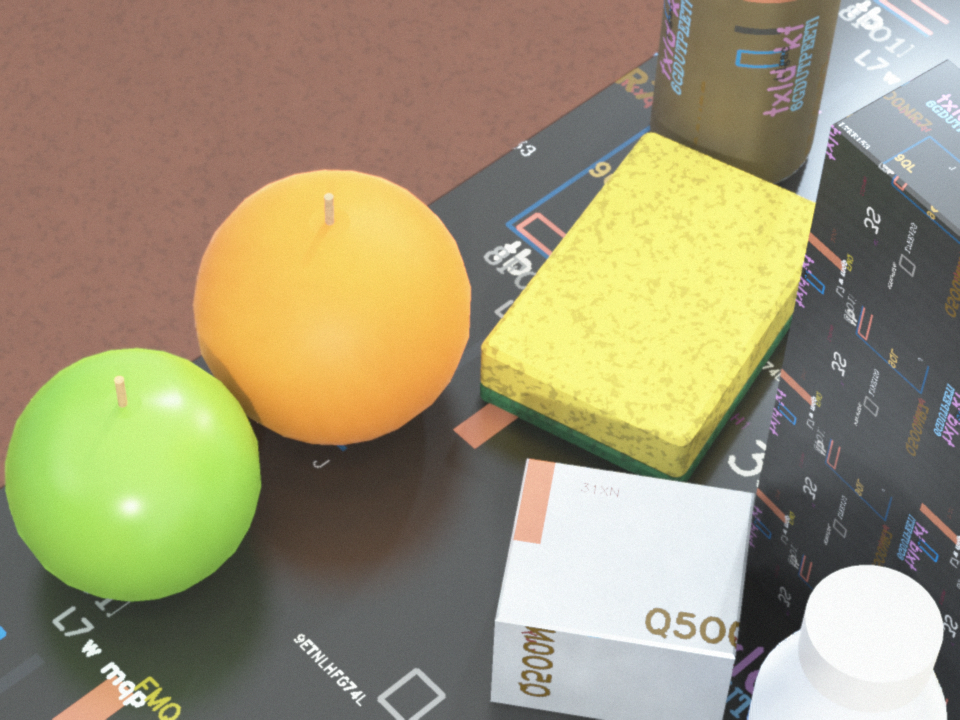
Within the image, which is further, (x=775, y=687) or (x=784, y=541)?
(x=784, y=541)

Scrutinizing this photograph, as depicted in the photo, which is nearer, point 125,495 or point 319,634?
point 125,495

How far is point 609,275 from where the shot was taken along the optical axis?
689mm

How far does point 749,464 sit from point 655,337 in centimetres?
4.6

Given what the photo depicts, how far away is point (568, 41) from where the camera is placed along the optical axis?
176.6 centimetres

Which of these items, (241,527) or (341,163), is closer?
(241,527)

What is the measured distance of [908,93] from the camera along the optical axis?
521 millimetres

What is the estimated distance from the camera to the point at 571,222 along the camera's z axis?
2.411 feet

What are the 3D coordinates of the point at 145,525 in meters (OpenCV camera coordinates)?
(-0.086, 0.043, 0.600)

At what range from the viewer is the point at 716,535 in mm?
611

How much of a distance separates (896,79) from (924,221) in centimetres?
28.6

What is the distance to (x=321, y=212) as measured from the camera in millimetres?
637

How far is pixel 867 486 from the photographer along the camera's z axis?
1.888 ft

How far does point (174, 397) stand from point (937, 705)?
0.699ft

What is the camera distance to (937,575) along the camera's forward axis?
568 mm

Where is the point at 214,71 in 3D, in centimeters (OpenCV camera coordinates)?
(-19.8, -21.5, 173.7)

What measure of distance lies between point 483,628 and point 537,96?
1.122 meters
